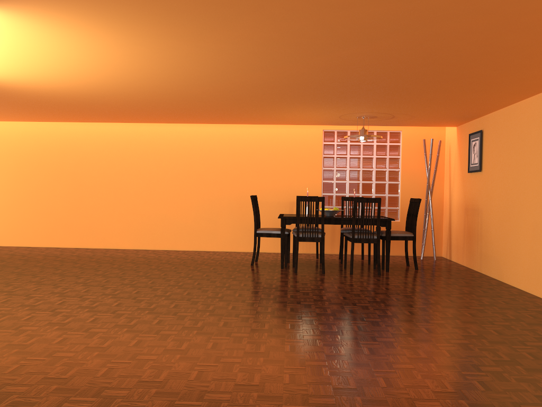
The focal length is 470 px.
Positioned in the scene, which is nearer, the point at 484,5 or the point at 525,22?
the point at 484,5

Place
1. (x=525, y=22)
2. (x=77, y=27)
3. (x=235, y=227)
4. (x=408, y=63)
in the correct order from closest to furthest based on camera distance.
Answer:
(x=525, y=22) < (x=77, y=27) < (x=408, y=63) < (x=235, y=227)

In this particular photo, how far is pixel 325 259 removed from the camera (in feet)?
19.4

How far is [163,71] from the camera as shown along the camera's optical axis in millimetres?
3477

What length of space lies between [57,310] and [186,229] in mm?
3421

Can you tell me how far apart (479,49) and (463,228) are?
10.8ft

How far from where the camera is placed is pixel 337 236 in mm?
6501

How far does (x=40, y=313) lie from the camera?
3.11 metres

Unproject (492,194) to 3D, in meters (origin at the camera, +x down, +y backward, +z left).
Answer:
(-0.09, -4.88, -2.30)

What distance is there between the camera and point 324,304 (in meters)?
3.53

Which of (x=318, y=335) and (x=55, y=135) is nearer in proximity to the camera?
(x=318, y=335)

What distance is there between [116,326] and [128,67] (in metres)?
1.80

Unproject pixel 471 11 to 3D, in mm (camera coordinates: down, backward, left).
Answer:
(-918, -2253, -964)

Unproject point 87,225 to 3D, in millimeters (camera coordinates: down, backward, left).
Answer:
(311, -6649, 2598)

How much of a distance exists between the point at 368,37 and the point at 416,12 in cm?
41

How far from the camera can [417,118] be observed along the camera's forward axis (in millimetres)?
5418

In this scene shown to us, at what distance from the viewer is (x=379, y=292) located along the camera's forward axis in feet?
13.1

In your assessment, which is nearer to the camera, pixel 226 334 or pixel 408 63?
pixel 226 334

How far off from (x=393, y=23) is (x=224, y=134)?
4.31 m

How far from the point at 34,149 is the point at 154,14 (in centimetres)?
512

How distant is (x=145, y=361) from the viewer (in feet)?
7.47

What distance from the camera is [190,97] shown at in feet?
14.5

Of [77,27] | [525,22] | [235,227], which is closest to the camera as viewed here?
[525,22]
